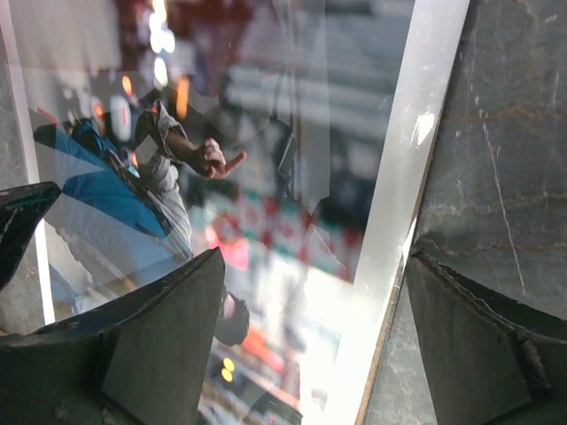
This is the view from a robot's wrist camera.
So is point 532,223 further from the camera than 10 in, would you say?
no
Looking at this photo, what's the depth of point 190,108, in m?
0.198 m
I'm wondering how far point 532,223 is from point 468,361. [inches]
2.6 in
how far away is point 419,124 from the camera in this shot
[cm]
13.3 cm
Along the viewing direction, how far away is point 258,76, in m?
0.169 m
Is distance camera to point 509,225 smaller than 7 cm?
no
